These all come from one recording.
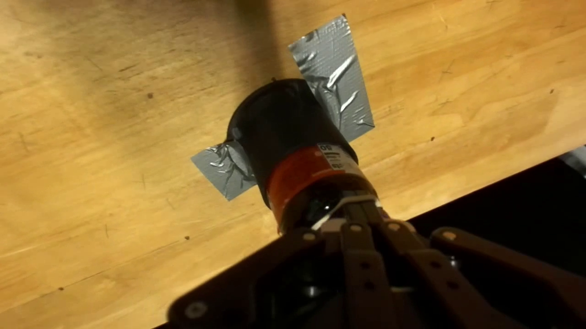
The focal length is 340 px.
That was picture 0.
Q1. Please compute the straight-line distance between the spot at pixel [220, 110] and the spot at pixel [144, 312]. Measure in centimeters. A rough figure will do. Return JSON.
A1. {"answer_cm": 30}

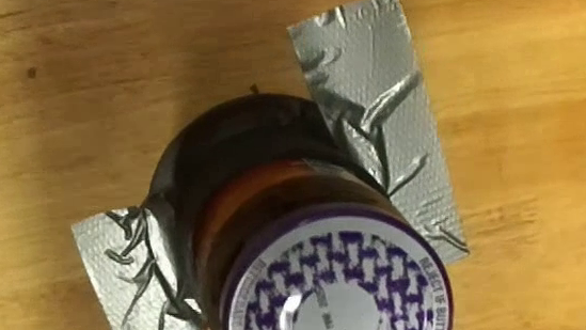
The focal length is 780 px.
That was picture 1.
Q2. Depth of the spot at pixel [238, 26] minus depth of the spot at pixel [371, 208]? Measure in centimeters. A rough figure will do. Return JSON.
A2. {"answer_cm": 12}

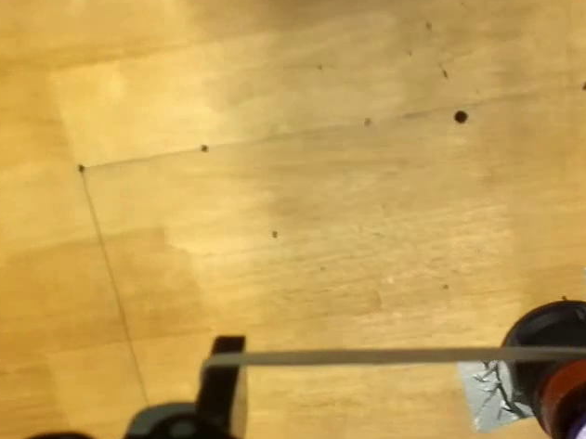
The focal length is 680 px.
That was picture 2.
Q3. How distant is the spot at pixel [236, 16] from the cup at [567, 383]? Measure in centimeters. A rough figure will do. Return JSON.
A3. {"answer_cm": 35}

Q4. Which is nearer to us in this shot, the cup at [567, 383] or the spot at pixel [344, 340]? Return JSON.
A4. {"answer": "cup at [567, 383]"}

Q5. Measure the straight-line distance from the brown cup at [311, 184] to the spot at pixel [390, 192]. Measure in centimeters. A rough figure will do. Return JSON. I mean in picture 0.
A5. {"answer_cm": 25}

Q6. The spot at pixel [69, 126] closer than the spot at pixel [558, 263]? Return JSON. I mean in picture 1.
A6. {"answer": true}

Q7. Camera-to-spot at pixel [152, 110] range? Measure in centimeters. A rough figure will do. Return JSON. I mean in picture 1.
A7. {"answer_cm": 34}

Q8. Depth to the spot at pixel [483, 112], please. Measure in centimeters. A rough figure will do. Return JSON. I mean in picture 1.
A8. {"answer_cm": 36}

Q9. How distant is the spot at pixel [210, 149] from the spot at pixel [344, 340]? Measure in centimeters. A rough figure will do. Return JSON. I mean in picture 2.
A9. {"answer_cm": 19}

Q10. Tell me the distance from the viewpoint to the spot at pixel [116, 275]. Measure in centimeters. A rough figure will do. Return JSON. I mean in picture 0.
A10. {"answer_cm": 36}

